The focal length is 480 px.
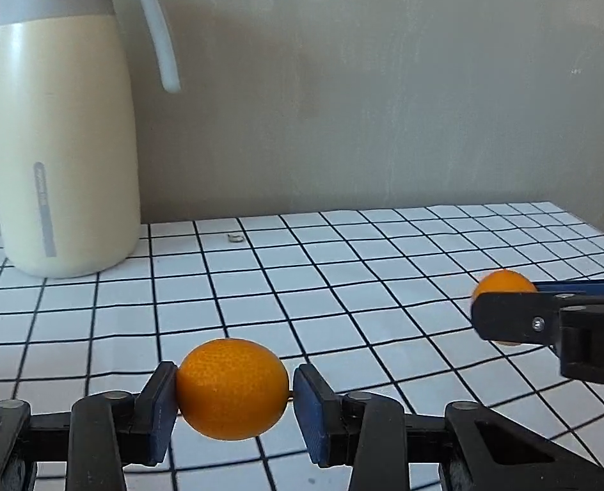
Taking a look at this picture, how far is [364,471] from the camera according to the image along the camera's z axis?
7.4 cm

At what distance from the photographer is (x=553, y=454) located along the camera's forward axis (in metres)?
0.07

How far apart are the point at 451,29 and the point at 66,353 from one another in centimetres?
53.8

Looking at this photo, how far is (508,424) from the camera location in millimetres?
89

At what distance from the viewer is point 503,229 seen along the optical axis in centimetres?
54.3

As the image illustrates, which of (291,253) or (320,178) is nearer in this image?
(291,253)

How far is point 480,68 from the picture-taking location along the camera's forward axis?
22.00 inches

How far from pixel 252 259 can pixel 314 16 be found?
0.27 meters

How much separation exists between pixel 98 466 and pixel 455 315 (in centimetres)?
34.0

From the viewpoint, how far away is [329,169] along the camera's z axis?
550 millimetres

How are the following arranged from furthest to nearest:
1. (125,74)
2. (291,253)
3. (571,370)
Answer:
1. (291,253)
2. (125,74)
3. (571,370)

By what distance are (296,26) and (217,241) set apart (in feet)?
0.80

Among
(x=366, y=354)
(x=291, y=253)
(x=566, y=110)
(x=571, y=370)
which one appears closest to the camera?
(x=571, y=370)

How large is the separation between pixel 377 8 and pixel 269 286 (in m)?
0.34

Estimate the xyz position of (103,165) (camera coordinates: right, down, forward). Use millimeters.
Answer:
(-156, -65, 354)

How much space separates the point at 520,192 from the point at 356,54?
32.9 centimetres

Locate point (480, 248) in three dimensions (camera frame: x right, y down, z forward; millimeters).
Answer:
(192, 2, 488)

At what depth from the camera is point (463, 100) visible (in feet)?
1.87

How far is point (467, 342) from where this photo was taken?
337 mm

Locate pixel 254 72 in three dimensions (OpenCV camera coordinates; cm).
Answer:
(-4.6, -18.2, 48.0)

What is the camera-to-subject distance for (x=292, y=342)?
1.061 feet

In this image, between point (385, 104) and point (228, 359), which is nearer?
point (228, 359)

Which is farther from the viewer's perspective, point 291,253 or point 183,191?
point 183,191
